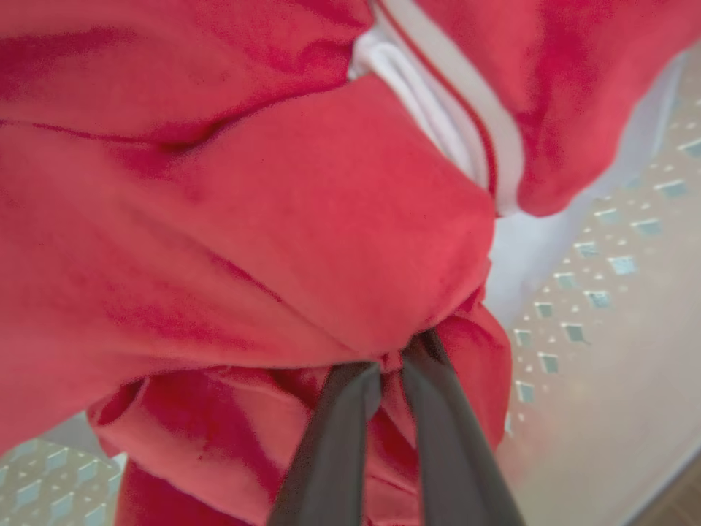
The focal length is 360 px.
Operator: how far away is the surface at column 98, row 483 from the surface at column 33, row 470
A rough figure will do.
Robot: 3 centimeters
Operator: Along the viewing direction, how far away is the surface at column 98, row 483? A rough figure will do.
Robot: 16 centimeters
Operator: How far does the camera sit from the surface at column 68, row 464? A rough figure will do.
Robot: 16 centimeters
